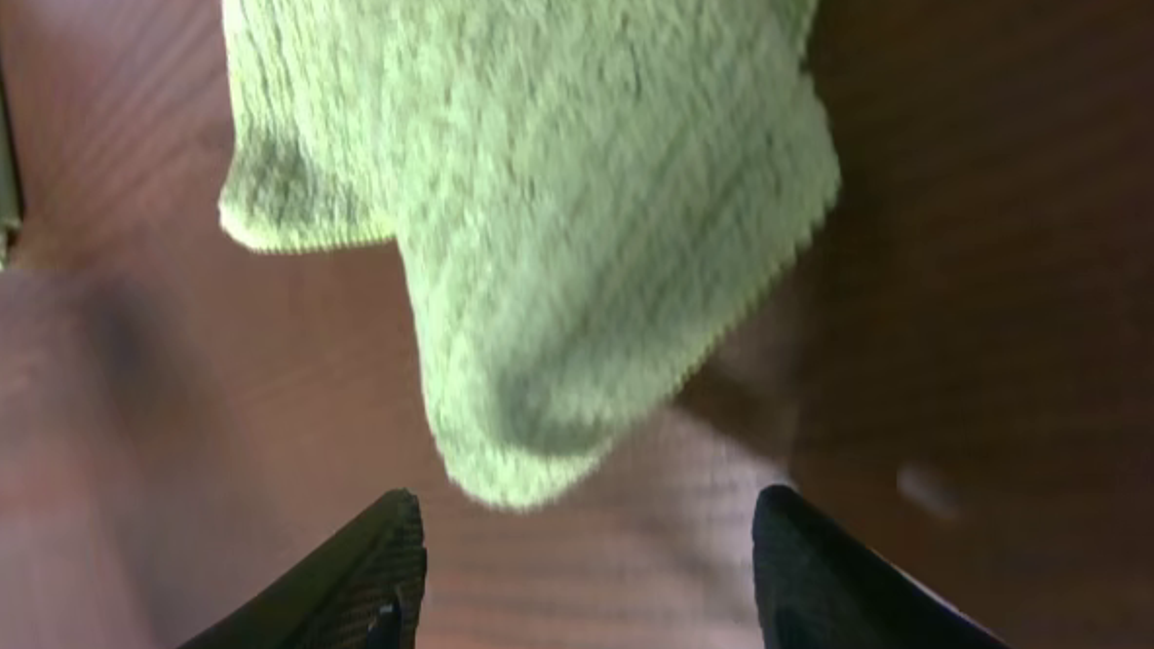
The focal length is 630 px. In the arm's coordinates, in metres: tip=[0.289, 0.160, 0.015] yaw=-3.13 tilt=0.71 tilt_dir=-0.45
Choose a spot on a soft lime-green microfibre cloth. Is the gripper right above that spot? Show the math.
Soft lime-green microfibre cloth: pixel (535, 114)
Where the gripper would land: (665, 481)
Gap right in the image ≈ -0.013 m
Gap up in the image ≈ 0.063 m
Image right, in the arm's axes = (cos(yaw), sin(yaw)) = (cos(-3.13), sin(-3.13)) = (-1.000, -0.012)
Image up, in the arm's axes = (-sin(yaw), cos(yaw)) = (0.012, -1.000)
Move = gap right × image right + gap up × image up = -0.013 × (-1.000, -0.012) + 0.063 × (0.012, -1.000) = (0.014, -0.063) m
New position = tip + move = (0.289, 0.160) + (0.014, -0.063) = (0.303, 0.097) m
Distance to move = √(0.014² + (-0.063)²) = 0.065 m
Lined up (within 0.02 m)? 0.065 ≥ 0.02, so no
